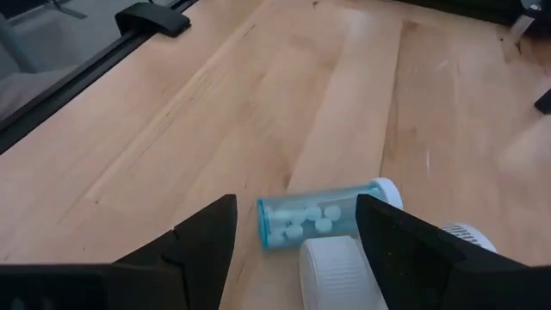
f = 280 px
> In the photo, does the white bottle at (338, 275) appear to the left of the hand?
no
> wrist camera vertical offset from the gripper axis to the teal vial at (318, 218)
(Unit: cm) No need to be exact.
down by 1 centimetre
